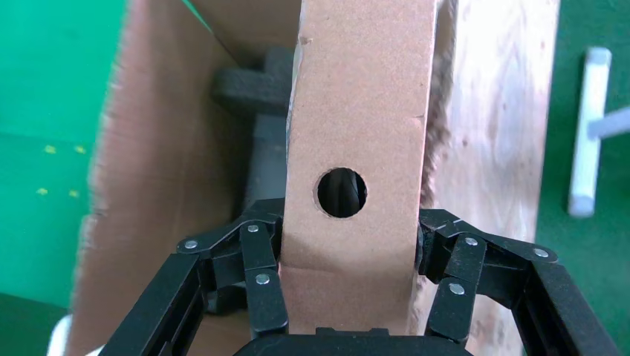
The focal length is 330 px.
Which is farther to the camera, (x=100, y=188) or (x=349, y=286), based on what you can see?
(x=100, y=188)

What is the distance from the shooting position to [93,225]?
1.007 ft

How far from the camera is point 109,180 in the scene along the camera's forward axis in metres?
0.318

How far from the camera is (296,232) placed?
11.6 centimetres

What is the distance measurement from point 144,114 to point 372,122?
32.4 cm

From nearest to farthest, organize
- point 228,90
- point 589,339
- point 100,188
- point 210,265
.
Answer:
point 589,339, point 210,265, point 100,188, point 228,90

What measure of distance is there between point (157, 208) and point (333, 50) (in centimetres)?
36.2

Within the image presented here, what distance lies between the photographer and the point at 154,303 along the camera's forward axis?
82mm

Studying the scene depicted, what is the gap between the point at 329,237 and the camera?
115 mm

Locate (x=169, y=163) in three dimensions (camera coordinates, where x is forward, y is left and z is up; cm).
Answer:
(41.3, 18.8, 2.3)

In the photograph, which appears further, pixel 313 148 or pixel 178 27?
pixel 178 27

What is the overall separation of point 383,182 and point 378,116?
0.023 metres

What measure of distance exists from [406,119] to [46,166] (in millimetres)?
665

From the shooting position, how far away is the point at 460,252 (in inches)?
4.06

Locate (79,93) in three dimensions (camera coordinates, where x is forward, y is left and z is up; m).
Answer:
(0.546, 0.404, 0.151)

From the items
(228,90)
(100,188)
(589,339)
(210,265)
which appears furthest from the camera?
(228,90)

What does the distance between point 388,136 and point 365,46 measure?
3.3 centimetres

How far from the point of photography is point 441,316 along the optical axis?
0.256ft

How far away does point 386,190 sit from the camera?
0.371 ft

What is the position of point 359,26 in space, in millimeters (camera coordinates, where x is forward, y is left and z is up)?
(113, -15, 55)

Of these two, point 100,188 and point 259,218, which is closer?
point 259,218

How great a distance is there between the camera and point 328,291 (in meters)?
0.116

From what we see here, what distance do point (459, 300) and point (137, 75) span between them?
0.365 metres
